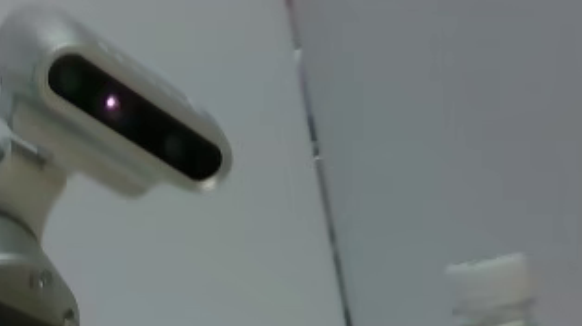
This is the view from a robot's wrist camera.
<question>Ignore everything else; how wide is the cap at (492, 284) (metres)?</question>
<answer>About 0.019 metres.</answer>
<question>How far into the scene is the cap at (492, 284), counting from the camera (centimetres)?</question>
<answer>About 43.5 centimetres.</answer>
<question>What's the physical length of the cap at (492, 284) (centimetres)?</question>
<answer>About 2.8 centimetres.</answer>
